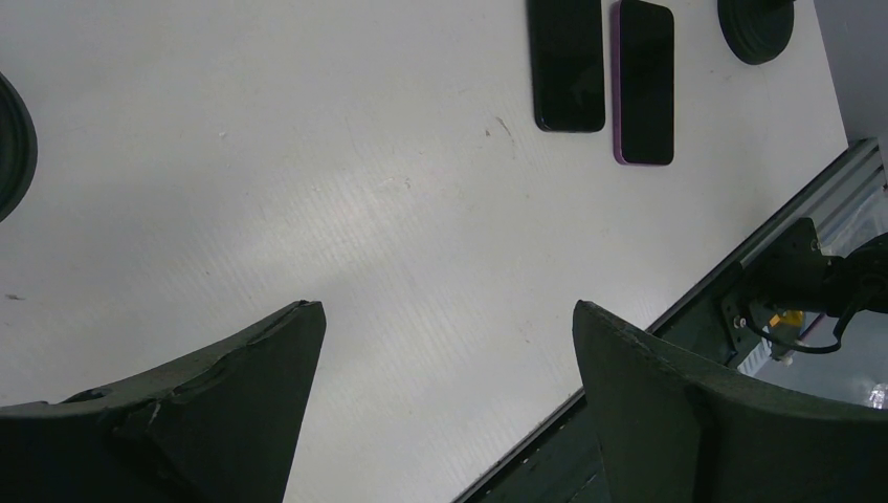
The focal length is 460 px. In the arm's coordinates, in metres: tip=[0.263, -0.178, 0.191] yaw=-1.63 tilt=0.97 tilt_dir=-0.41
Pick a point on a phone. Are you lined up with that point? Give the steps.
Phone: pixel (565, 58)
Spot straight below the gripper: (331, 285)
Offset right in the image ≈ 0.189 m
Offset up in the image ≈ 0.186 m
Image right, in the arm's axes = (cos(yaw), sin(yaw)) = (cos(-1.63), sin(-1.63)) = (-0.059, -0.998)
Image up, in the arm's axes = (-sin(yaw), cos(yaw)) = (0.998, -0.059)
Move = offset right × image right + offset up × image up = 0.189 × (-0.059, -0.998) + 0.186 × (0.998, -0.059) = (0.174, -0.200) m
Target = tip + move = (0.263, -0.178) + (0.174, -0.200) = (0.437, -0.378) m
Distance to move = √(0.174² + (-0.200)²) = 0.265 m
Lined up (within 0.02 m)? 0.265 ≥ 0.02, so no
